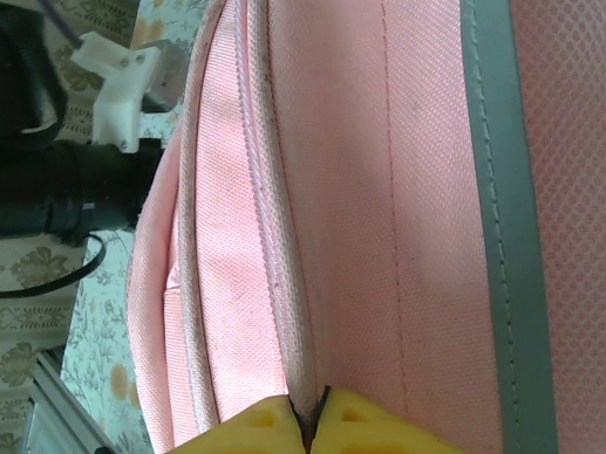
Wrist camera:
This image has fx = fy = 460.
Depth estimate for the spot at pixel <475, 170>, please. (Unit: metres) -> 0.10m
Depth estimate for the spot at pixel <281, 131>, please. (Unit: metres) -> 0.10m
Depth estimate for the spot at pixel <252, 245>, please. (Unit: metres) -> 0.12m
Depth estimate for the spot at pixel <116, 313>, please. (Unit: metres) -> 0.52m
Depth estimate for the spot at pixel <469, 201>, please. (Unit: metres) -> 0.10m
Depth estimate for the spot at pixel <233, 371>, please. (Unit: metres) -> 0.11m
